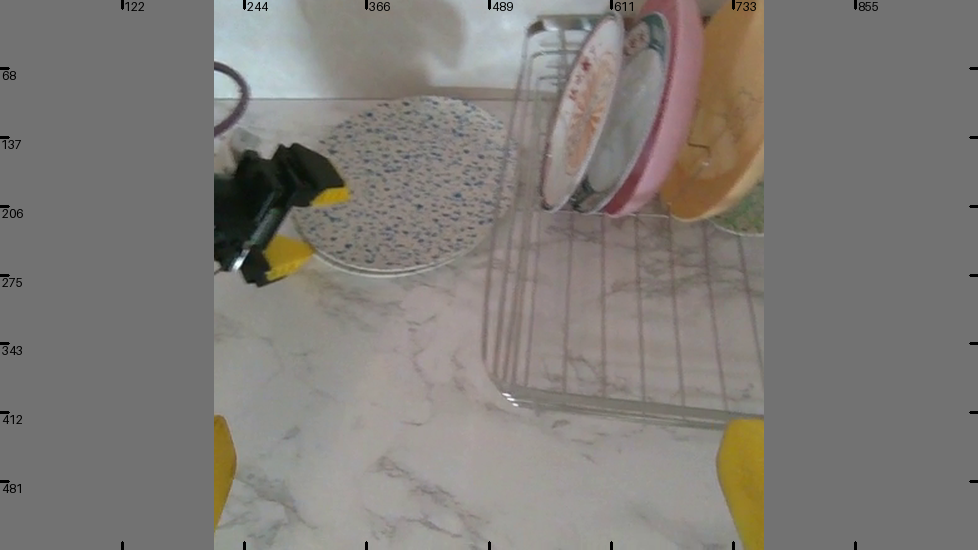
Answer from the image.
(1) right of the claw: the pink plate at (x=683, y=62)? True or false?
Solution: true
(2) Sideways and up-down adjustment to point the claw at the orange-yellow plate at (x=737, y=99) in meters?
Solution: 0.208 m right and 0.020 m up.
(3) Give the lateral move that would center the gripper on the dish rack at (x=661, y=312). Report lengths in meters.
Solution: My estimate is 0.164 m right.
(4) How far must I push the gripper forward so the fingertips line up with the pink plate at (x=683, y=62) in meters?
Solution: Close to 0.289 m.
